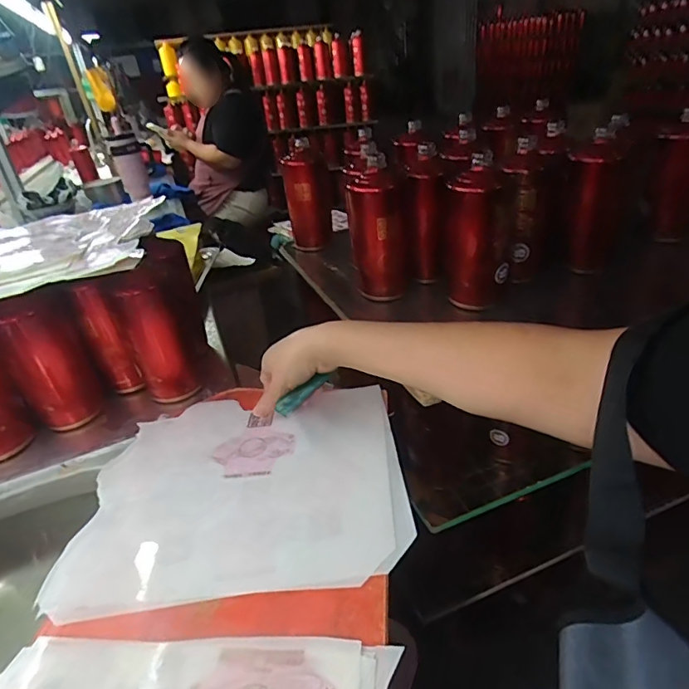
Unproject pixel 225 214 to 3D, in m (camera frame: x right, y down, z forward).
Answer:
(-0.528, -0.575, 2.122)

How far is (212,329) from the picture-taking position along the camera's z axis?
0.787 m

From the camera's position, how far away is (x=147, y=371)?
0.611 meters

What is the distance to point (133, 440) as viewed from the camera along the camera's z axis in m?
0.570

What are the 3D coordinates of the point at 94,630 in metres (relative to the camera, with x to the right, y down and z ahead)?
(-0.193, 0.220, 0.369)

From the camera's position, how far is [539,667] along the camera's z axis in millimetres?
868

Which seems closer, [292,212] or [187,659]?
[187,659]

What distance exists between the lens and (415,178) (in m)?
0.661

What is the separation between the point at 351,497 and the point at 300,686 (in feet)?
0.522

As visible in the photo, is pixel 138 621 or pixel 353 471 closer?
pixel 138 621

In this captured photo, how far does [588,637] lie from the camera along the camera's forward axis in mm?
279

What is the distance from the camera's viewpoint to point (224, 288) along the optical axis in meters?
1.698

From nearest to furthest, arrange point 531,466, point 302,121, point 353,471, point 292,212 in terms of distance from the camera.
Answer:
point 353,471 < point 531,466 < point 292,212 < point 302,121

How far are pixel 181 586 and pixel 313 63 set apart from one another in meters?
2.283

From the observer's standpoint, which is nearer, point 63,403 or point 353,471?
point 353,471

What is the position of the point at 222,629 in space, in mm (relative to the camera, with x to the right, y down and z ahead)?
(-91, 212, 356)

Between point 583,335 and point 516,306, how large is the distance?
0.288 metres

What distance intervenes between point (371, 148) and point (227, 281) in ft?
3.589

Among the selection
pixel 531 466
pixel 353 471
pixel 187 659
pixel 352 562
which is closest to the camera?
pixel 187 659

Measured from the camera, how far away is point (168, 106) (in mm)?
2174

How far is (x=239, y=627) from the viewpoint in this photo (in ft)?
1.164

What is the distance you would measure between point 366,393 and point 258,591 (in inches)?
10.46

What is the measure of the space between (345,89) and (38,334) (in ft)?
6.852
